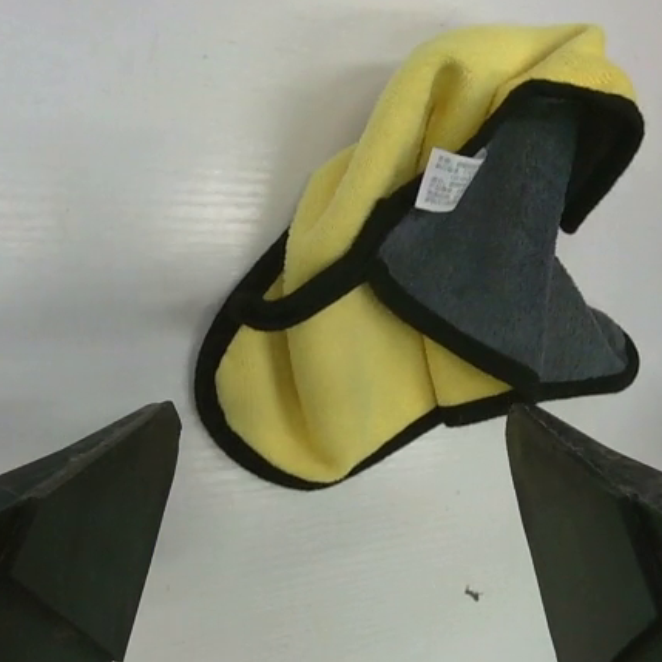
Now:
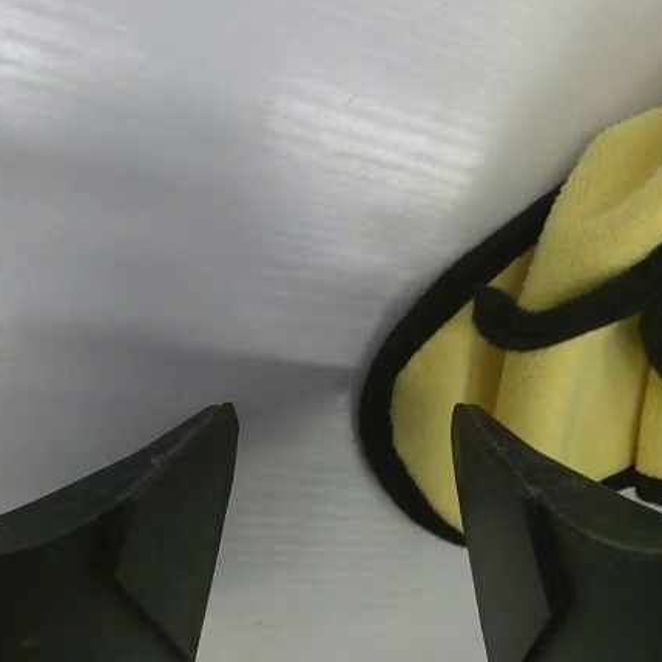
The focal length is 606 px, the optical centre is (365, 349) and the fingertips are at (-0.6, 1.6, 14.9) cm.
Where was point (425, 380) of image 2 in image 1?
[236, 372]
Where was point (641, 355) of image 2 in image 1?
[394, 316]
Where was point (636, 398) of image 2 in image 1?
[420, 352]
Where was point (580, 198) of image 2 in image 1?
[303, 220]
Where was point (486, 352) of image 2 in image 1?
[271, 339]
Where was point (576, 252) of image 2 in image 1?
[301, 255]
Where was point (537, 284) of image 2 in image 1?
[285, 283]
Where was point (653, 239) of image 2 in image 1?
[346, 235]
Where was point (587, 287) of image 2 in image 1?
[309, 277]
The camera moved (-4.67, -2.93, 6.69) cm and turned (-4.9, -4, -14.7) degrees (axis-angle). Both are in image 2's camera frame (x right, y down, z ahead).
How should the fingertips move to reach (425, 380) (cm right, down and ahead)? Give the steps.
In image 1: (236, 372)
Lens distortion: small
With the camera's turn undone = (236, 372) rotated by (4.9, 4, 14.7) degrees = (284, 293)
Disparity in x = 284 - 425 = -141 px
Pixels from centre = 284 - 365 = -81 px
Depth = (focal length * move right - pixels from centre * move ahead) / disparity = (606 * (-4.67) - (-81) * 6.69) / (-141) = (-2830.02 - (-541.89)) / (-141) = -2288.13 / (-141) = 16.2 cm
Right of the camera = (x - centre x) * depth / focal length = (425 - 365) * 16.2 / 606 = 1.6 cm
Down from the camera = (y - centre y) * depth / focal length = (380 - 349) * 16.2 / 606 = 0.8 cm
Offset = (right, down, depth) - fingertips = (1.6, 0.8, 16.2) - (-0.6, 1.6, 14.9) = (2.2, -0.8, 1.3) cm
Between the fingers? maybe
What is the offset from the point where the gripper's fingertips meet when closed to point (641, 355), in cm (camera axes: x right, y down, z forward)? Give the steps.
In image 1: (394, 316)
Lens distortion: small
With the camera's turn undone = (394, 316) rotated by (4.9, 4, 14.7) degrees = (451, 278)
Disparity in x = 451 - 641 = -190 px
Pixels from centre = 451 - 365 = 86 px
Depth = (focal length * move right - pixels from centre * move ahead) / disparity = (606 * (-4.67) - 86 * 6.69) / (-190) = (-2830.02 - 575.34) / (-190) = -3405.36 / (-190) = 17.9 cm
Right of the camera = (x - centre x) * depth / focal length = (641 - 365) * 17.9 / 606 = 8.2 cm
Down from the camera = (y - centre y) * depth / focal length = (355 - 349) * 17.9 / 606 = 0.2 cm
Offset = (right, down, depth) - fingertips = (8.2, 0.2, 17.9) - (-0.6, 1.6, 14.9) = (8.8, -1.4, 3.0) cm
Between the fingers? no
